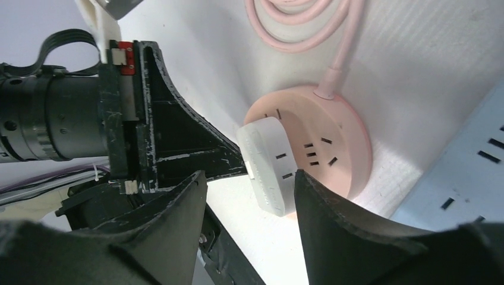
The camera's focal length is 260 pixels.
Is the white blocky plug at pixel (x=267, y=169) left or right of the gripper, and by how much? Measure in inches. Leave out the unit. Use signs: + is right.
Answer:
0.5
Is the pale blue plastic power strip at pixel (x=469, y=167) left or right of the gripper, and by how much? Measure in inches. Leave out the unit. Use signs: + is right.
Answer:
3.8
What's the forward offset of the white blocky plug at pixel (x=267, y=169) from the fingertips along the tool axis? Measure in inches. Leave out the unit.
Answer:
0.3
